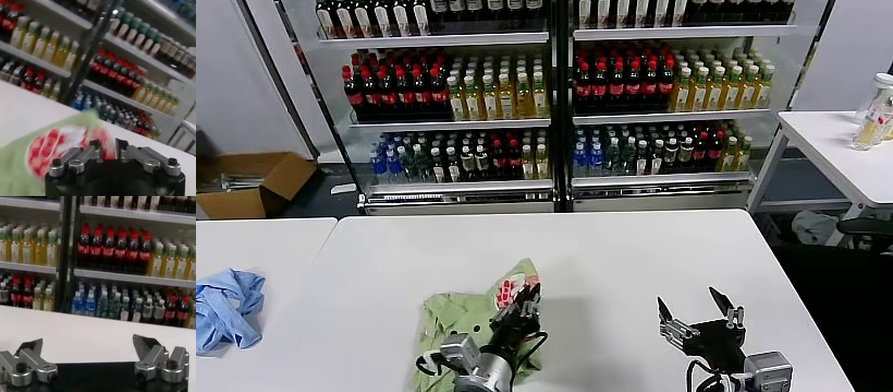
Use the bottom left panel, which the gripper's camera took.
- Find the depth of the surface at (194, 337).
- 25.2 inches.
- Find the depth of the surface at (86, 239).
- 52.2 inches.
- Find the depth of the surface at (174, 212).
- 51.9 inches.
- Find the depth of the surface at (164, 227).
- 64.0 inches.
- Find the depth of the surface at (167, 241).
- 57.8 inches.
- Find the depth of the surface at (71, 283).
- 53.7 inches.
